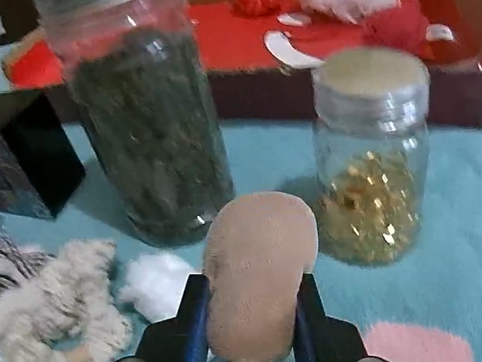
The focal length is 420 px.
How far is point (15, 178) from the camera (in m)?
0.21
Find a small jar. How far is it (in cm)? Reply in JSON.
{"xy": [369, 92], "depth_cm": 12.4}
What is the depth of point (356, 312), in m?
0.15
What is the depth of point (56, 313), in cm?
15.5
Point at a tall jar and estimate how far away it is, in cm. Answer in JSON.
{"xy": [120, 31], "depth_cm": 13.1}
